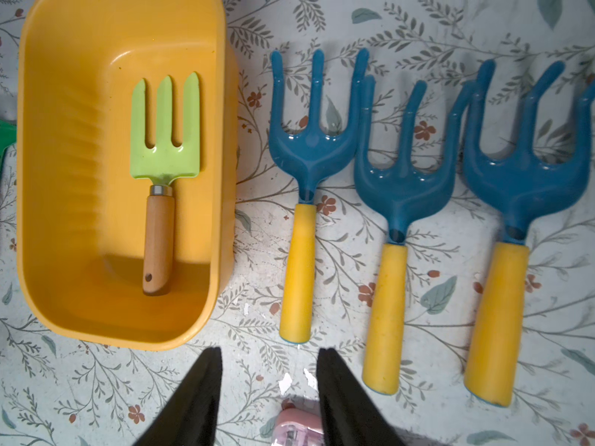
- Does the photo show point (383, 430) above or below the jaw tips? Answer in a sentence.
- Point (383, 430) appears below the jaw tips in the photo.
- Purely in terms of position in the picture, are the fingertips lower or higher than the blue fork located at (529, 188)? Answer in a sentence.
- In the picture, the fingertips appear lower than the blue fork located at (529, 188).
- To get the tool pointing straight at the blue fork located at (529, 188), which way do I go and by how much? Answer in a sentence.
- It needs 6.9 inches to the right and 1.1 inches up.
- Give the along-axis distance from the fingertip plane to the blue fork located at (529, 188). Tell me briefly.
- Around 4.0 inches forward.
